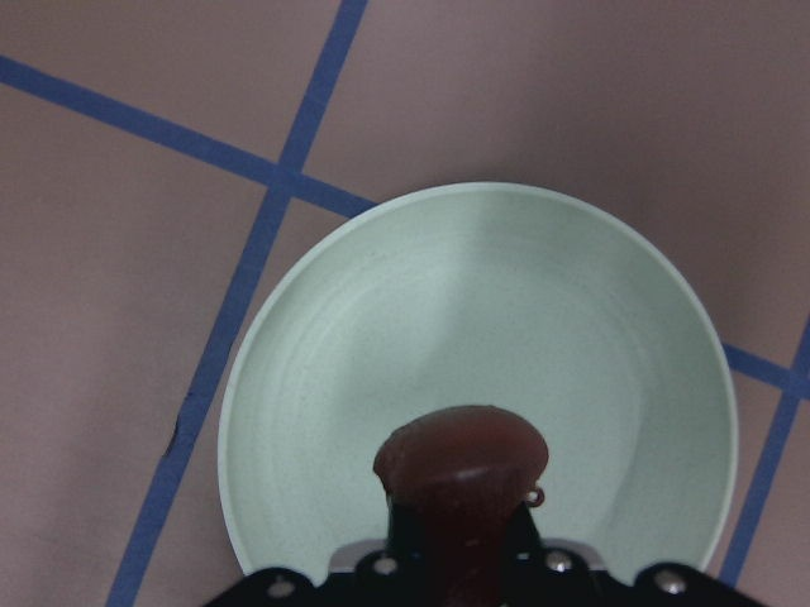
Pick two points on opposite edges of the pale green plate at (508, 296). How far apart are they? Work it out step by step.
True size: about 19.3 cm
Opposite edges: (228, 383), (729, 381)
Apparent size = sqrt((729 - 228)^2 + (383 - 381)^2) = 501 px
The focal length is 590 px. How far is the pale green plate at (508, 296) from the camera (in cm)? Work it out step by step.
Distance = focal length * true size / apparent size = 590 * 19.3 / 501 = 22.7 cm
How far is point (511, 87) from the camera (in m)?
0.25
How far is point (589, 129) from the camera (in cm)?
25.2
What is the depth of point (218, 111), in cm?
23.3
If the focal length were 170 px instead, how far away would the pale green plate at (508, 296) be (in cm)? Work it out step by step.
Distance = focal length * true size / apparent size = 170 * 19.3 / 501 = 6.5 cm
